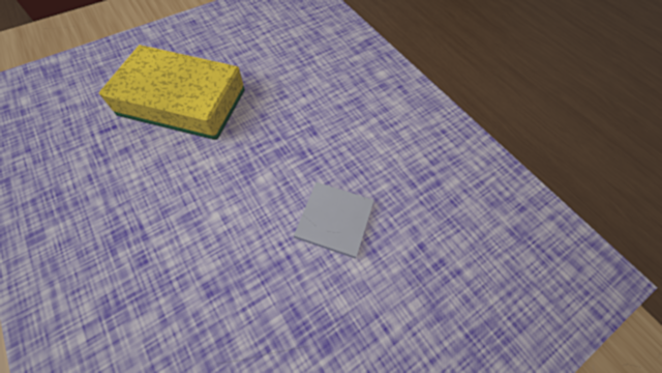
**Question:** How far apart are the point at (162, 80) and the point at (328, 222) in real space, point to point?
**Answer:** About 19.1 centimeters

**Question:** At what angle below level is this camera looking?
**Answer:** About 61°

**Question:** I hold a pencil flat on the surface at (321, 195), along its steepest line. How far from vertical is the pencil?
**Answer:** About 90°

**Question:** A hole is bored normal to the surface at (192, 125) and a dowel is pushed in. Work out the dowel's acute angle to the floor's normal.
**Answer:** About 89°

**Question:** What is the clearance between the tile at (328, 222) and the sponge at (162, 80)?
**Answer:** About 9.9 centimeters

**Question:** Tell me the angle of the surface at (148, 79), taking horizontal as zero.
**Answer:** About 0°

